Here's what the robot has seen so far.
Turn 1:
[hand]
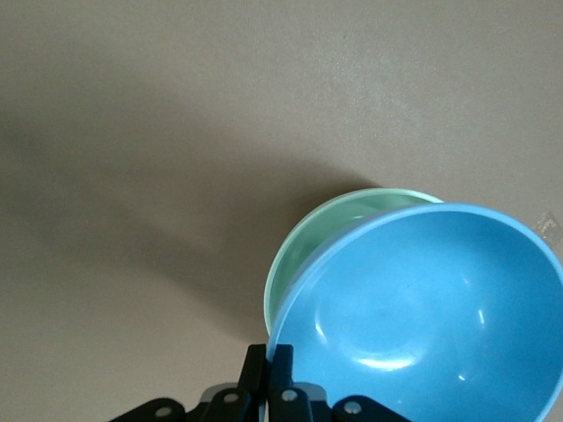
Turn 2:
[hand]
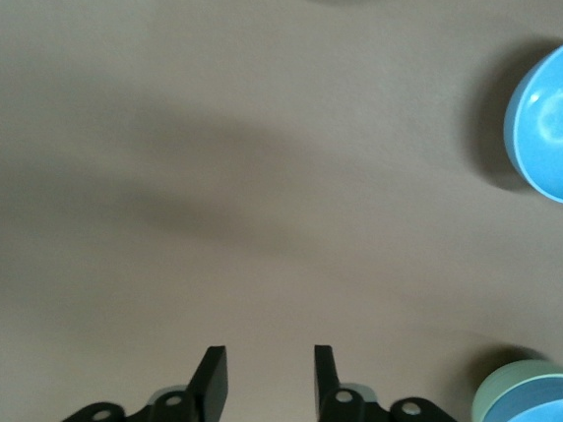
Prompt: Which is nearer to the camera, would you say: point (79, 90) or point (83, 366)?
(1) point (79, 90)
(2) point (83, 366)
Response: 1

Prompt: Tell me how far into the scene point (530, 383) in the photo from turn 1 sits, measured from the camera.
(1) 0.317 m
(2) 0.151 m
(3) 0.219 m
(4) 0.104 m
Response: 2

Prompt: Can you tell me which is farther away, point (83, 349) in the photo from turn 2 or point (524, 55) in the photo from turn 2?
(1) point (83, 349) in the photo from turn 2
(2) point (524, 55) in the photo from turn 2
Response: 1

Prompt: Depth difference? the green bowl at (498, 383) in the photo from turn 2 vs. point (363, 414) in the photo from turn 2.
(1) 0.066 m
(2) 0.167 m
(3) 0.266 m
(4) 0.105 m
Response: 3

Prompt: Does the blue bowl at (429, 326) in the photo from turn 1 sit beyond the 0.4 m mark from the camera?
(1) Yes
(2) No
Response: 2

